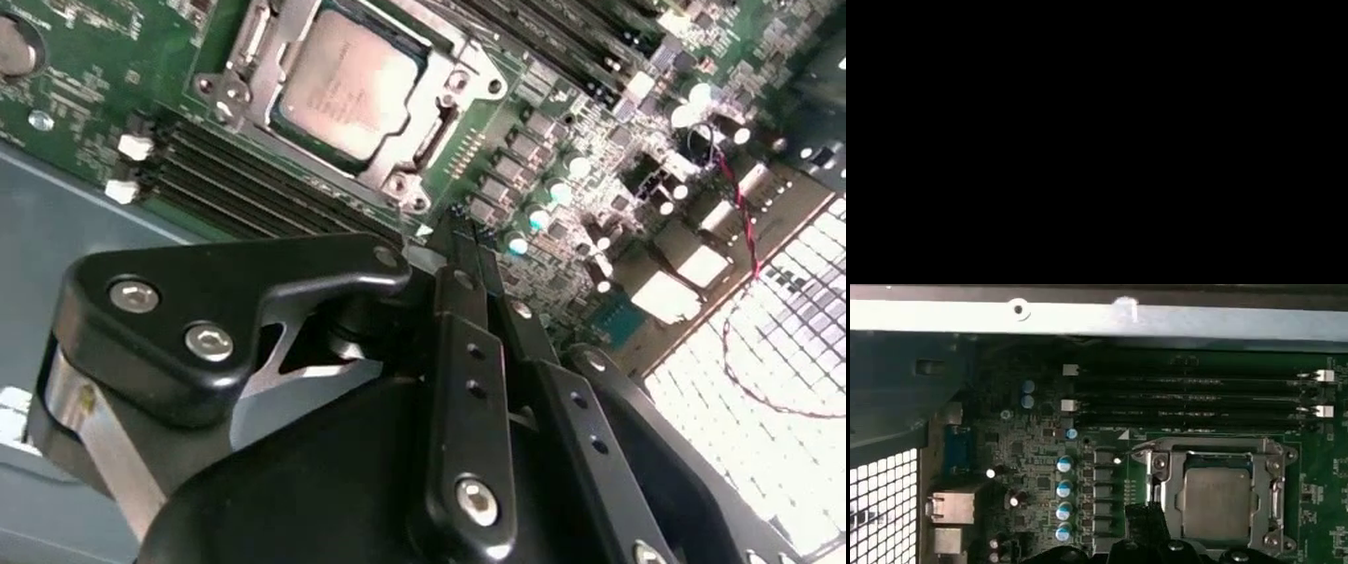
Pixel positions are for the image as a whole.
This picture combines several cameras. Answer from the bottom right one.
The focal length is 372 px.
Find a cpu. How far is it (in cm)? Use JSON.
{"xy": [1218, 502], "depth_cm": 22.0}
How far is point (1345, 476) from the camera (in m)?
0.228
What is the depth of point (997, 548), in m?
0.216
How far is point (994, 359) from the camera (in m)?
0.228
